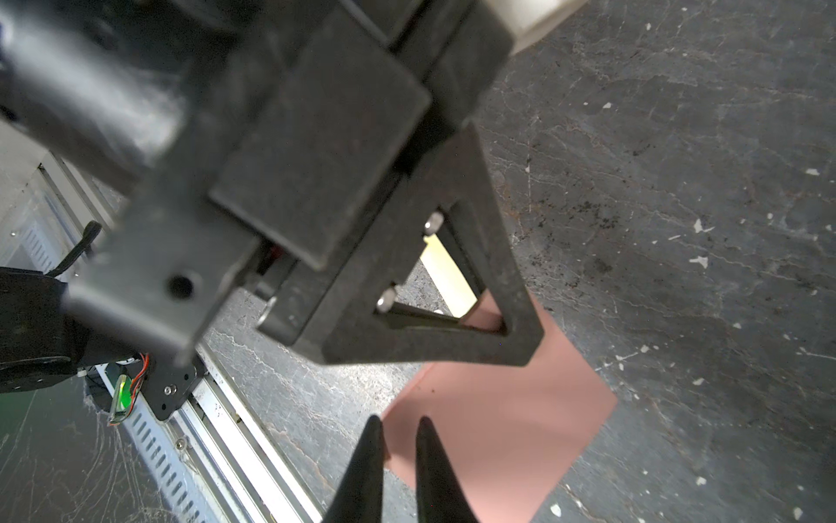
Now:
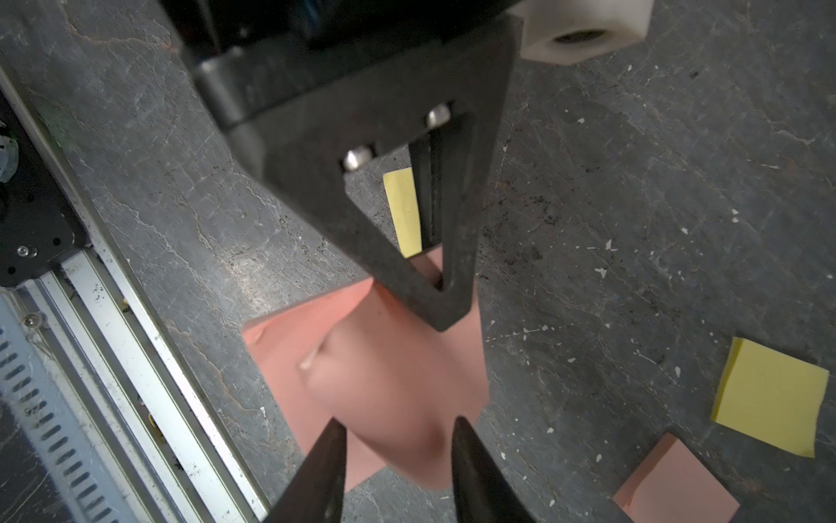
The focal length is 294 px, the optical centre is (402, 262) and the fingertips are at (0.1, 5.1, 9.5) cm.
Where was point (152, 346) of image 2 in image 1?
[261, 450]
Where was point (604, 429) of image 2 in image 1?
[789, 470]
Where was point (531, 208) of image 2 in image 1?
[578, 218]
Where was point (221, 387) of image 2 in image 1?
[320, 479]
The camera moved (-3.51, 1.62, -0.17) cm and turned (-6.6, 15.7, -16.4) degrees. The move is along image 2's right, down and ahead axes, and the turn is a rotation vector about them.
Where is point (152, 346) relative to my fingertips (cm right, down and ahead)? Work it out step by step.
Match in image 1: (261, 450)
Lens distortion: small, but non-square pixels can throw off triangulation
Estimated depth ≈ 24.8 cm
Right of the camera ≈ -21.2 cm
Down from the camera ≈ 6.7 cm
From the fingertips = (right, down, depth) − fingertips = (-21.2, 6.7, 24.8) − (0.1, 5.1, 9.5) = (-21.3, 1.6, 15.3) cm
Between the fingers? no
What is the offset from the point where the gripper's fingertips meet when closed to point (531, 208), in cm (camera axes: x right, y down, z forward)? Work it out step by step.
Match in image 1: (578, 218)
Lens distortion: small
With the camera's turn undone = (578, 218) rotated by (6.6, -15.7, 16.4) degrees = (493, 226)
Disparity in x = 493 − 531 = -38 px
Pixels from centre = 493 − 402 = 91 px
Depth = (focal length × move right − pixels from centre × move ahead) / disparity = (294 × (-3.51) − 91 × (-0.17)) / (-38) = (-1031.94 − (-15.47)) / (-38) = -1016.47 / (-38) = 26.7 cm
Right of the camera ≈ 11.7 cm
Down from the camera ≈ -4.6 cm
From the fingertips = (right, down, depth) − fingertips = (11.7, -4.6, 26.7) − (0.1, 5.1, 9.5) = (11.6, -9.7, 17.2) cm
Between the fingers? no
